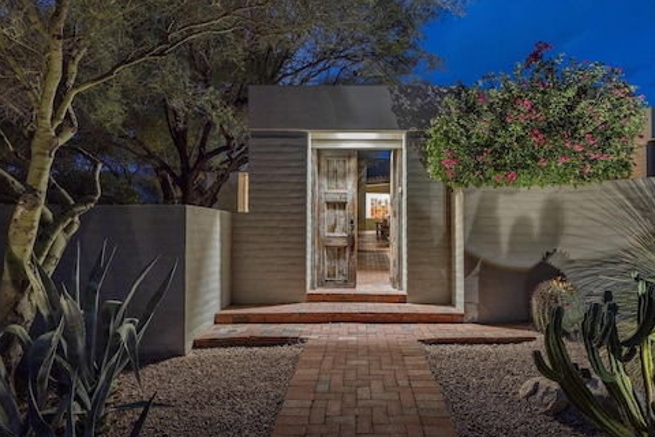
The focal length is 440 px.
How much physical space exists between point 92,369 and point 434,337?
3.70 meters

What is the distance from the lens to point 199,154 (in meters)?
11.5

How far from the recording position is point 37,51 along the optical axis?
15.1ft

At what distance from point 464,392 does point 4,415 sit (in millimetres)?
3211

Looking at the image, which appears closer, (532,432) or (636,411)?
(636,411)

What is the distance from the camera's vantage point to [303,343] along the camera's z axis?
5368mm

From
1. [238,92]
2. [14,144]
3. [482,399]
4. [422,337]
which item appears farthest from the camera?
[238,92]

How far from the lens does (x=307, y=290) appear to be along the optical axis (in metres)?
7.35

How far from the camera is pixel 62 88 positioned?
5.92 m

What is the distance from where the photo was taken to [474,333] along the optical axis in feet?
18.0

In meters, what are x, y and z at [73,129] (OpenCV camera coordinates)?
(-2.37, -0.84, 4.37)

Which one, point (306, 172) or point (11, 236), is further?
point (306, 172)

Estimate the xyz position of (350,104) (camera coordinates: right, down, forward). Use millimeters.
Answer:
(390, -1871, 7262)

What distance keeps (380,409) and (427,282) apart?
379 cm

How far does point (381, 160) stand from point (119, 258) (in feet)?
55.5

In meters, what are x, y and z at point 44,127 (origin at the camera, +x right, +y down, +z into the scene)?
(-2.41, -0.78, 4.02)

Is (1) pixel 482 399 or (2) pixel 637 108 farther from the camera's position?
(2) pixel 637 108

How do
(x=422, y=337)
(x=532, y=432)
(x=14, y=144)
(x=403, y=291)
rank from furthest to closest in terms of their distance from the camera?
(x=14, y=144), (x=403, y=291), (x=422, y=337), (x=532, y=432)

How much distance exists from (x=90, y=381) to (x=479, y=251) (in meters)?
4.93

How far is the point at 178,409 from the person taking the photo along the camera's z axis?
3.62 meters

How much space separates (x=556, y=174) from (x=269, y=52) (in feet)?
23.6

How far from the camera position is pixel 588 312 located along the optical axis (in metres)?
2.21

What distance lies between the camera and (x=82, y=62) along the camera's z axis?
21.8 ft
